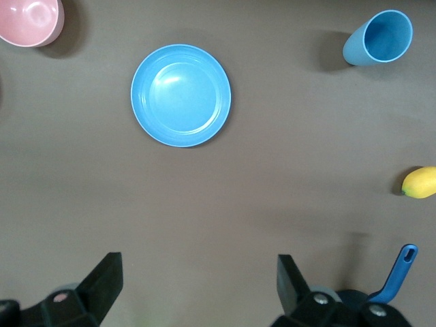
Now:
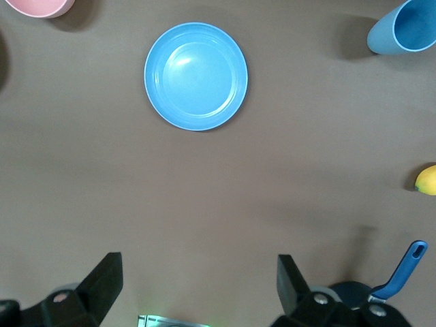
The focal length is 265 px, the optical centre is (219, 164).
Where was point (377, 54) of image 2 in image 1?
[354, 66]
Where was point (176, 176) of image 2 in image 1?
[166, 192]
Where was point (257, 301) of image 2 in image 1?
[254, 315]
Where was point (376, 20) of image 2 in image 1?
[349, 34]
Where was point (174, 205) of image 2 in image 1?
[166, 221]
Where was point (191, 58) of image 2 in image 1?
[175, 78]
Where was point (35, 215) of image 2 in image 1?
[28, 239]
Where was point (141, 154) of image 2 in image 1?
[131, 173]
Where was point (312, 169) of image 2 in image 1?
[300, 179]
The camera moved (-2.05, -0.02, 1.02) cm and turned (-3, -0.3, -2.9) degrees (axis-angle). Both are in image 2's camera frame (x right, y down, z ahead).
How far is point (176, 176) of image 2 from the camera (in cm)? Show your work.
Match in image 1: (166, 192)
Lens distortion: small
Without the rotation = (166, 192) rotated by (3, 0.3, 2.9) degrees = (167, 175)
Shift in x = 167 − 176 = -9 px, too small to triangulate
Depth by eye ≈ 57.8 cm
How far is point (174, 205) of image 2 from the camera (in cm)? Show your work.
Match in image 1: (166, 221)
Lens distortion: small
Without the rotation = (166, 221) rotated by (3, 0.3, 2.9) degrees = (166, 204)
Shift in x = 166 − 174 = -8 px, too small to triangulate
Depth by eye ≈ 59.5 cm
